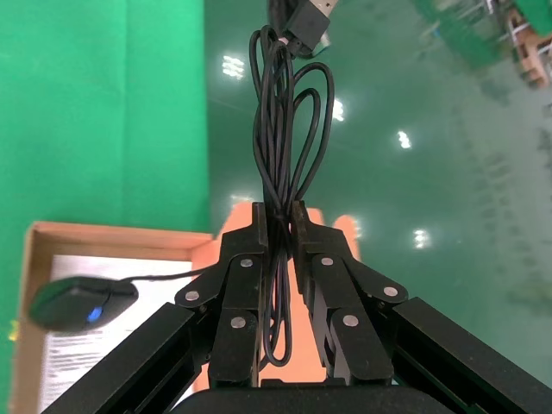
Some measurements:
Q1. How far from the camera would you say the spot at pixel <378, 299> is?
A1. I'd say 10.0cm.

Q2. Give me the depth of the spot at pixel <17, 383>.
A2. Roughly 29.5cm.

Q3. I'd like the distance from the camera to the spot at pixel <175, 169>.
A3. Approximately 46.8cm.

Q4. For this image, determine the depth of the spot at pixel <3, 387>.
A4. Roughly 29.2cm from the viewpoint.

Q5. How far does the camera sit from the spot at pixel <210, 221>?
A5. That's 48.2cm.

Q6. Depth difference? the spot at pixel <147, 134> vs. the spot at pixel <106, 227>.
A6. The gap is 11.7cm.

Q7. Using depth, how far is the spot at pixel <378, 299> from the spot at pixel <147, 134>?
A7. approx 41.7cm

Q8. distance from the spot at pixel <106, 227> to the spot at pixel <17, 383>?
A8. Around 14.6cm, point to point.

